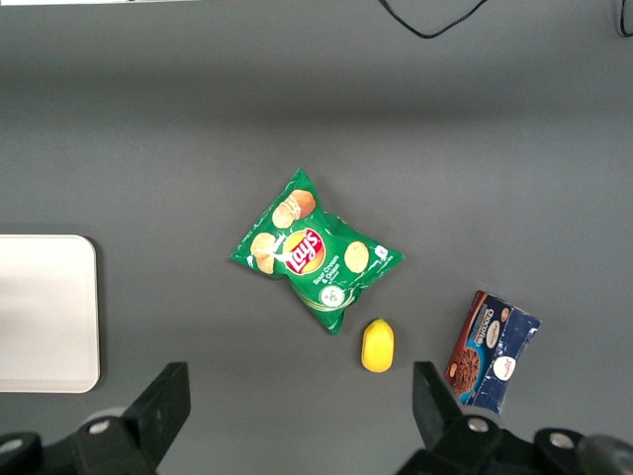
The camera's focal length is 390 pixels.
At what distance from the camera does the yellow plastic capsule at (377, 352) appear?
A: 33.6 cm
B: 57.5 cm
B
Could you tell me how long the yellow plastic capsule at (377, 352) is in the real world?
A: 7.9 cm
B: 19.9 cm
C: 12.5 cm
A
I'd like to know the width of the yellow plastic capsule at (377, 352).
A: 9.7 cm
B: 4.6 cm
B
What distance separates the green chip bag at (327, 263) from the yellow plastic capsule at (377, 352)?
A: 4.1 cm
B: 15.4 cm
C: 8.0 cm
B
